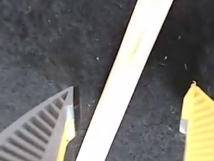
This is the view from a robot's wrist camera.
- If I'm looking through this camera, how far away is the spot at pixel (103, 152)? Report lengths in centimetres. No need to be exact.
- Around 14cm.
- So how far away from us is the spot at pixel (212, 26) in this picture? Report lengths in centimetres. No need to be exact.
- I'd say 11cm.
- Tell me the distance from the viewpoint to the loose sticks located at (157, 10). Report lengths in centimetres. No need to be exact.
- Close to 11cm.
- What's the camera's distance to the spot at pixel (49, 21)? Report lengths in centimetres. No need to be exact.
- 12cm.
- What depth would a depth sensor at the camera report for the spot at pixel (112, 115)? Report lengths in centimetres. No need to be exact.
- It's 13cm away.
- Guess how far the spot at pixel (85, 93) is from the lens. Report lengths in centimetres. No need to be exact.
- 13cm from the camera.
